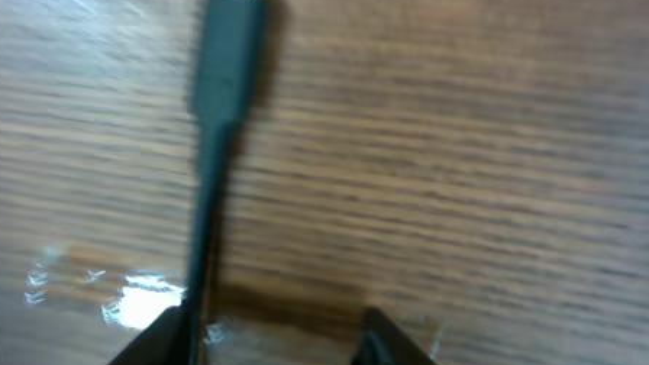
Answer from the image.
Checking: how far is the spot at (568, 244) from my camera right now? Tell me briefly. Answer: The range from the camera to the spot at (568, 244) is 9.6 centimeters.
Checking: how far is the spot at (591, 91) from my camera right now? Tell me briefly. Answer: The range from the camera to the spot at (591, 91) is 8.8 centimeters.
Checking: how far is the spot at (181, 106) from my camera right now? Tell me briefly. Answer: The range from the camera to the spot at (181, 106) is 9.4 centimeters.
